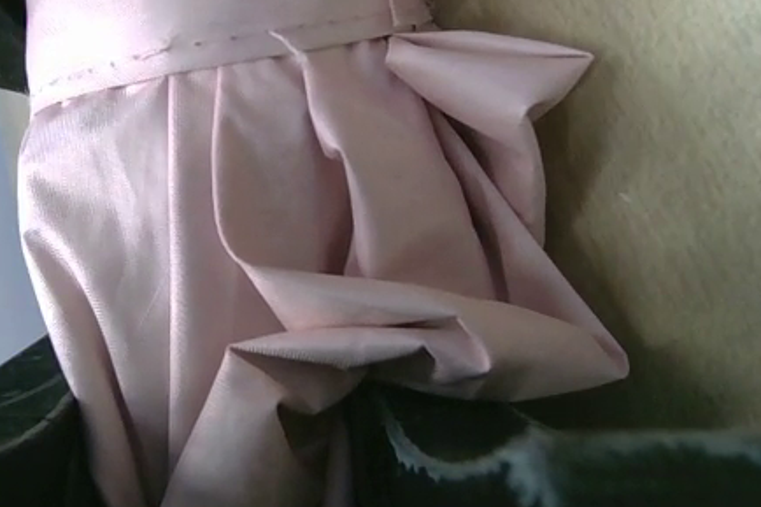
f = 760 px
How far to the left or right of where the gripper is pointing is the umbrella? Use mm. Answer: right: 6
